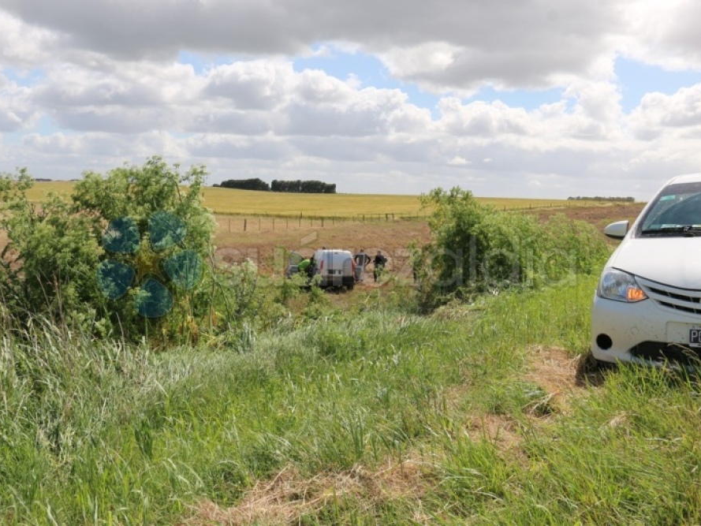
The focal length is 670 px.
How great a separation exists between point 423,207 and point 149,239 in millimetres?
7187

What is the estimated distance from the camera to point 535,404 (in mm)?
4839

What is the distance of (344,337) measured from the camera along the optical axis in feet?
24.7

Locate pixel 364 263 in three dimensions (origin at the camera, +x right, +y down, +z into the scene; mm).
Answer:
(528, 30, 25002)

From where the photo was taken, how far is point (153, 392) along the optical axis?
20.0 feet

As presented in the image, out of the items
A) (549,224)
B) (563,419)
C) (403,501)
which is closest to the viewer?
(403,501)

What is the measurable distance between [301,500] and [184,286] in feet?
22.7

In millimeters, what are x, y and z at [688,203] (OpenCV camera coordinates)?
(3188, -557, 6372)

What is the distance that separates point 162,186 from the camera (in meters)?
10.2

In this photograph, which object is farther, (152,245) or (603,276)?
(152,245)

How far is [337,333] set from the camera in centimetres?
770

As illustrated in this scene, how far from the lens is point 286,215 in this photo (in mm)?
66252

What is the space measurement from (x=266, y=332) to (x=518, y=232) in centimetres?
613

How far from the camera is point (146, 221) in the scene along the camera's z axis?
9943 millimetres

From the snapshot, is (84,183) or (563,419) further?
(84,183)

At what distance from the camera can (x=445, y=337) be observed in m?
7.79

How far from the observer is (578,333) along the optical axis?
7046 millimetres

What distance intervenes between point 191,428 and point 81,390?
1438 mm

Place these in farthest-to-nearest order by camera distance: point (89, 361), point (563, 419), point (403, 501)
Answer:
point (89, 361)
point (563, 419)
point (403, 501)

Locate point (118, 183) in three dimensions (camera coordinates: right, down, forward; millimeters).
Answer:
(-3437, -1180, 9833)

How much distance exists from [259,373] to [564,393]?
297 centimetres

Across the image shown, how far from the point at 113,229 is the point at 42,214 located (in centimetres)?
105

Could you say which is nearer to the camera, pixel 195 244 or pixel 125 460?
pixel 125 460
